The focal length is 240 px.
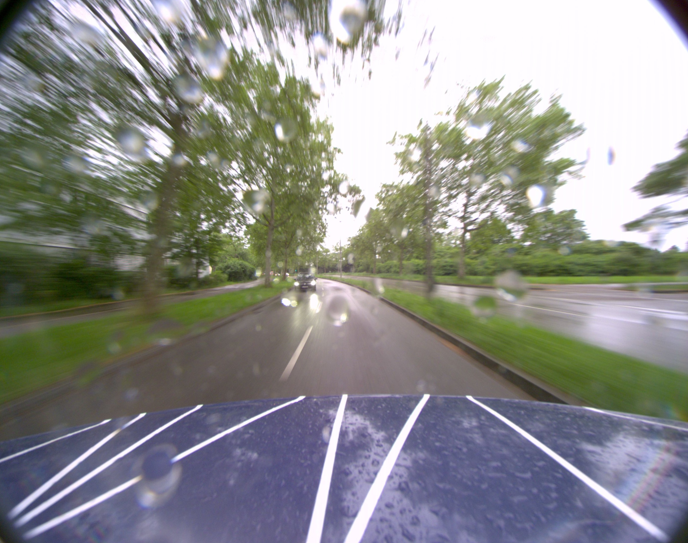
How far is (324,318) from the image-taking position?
873 centimetres

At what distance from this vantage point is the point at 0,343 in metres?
5.52

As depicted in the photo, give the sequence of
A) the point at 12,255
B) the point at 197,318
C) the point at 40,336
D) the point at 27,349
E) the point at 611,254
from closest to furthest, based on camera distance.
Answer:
the point at 27,349 → the point at 40,336 → the point at 197,318 → the point at 12,255 → the point at 611,254

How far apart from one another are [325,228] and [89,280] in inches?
1036

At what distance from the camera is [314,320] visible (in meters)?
8.51

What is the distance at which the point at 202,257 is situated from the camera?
2575cm

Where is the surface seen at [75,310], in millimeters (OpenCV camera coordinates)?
(-12089, 1758, 10954)

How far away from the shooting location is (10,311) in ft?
30.6

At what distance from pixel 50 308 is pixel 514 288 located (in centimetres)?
2473

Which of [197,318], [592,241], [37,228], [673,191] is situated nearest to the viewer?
[197,318]

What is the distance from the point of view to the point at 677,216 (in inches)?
740

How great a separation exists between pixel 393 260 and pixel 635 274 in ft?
143

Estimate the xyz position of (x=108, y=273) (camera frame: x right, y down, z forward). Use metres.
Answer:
(-13.05, 0.09, 13.49)

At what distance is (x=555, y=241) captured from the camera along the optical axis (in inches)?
1607

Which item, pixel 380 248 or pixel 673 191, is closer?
pixel 673 191

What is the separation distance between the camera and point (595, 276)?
2523 cm

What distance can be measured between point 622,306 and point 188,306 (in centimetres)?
1814

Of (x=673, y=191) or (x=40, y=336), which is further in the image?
(x=673, y=191)

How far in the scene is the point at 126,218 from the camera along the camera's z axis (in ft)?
47.0

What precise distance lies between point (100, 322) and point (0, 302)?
18.7 feet

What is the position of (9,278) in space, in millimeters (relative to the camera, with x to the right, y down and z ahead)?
(-13065, 276, 9528)

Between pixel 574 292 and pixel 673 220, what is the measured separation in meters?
9.84

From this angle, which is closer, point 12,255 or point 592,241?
point 12,255
